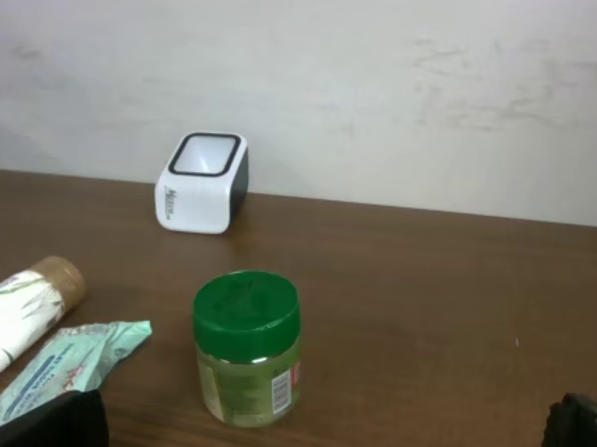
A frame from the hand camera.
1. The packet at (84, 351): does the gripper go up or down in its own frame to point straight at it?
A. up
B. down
B
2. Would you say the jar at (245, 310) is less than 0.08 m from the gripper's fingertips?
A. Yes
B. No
B
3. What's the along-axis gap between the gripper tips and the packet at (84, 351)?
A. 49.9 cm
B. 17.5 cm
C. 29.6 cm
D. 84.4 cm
B
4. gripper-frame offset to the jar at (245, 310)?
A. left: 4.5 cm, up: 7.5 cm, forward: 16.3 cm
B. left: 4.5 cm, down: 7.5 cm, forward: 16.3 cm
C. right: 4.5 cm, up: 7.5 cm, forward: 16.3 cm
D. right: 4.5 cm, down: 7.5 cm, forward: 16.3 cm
B
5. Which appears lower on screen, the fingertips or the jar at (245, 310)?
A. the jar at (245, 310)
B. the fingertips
B
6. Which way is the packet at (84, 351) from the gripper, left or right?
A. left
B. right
A
